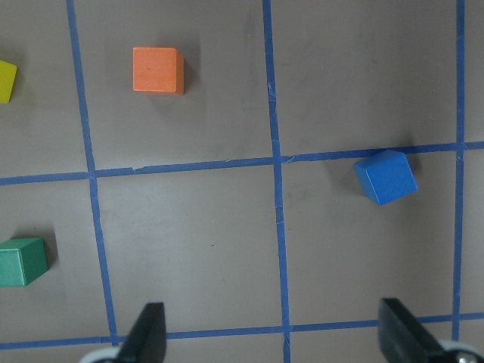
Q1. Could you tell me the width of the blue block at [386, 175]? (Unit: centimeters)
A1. 5.9 centimeters, roughly.

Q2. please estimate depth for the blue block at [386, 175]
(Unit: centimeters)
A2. Depth: 40.9 centimeters.

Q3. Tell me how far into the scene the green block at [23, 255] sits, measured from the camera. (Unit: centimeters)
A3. About 43.6 centimeters.

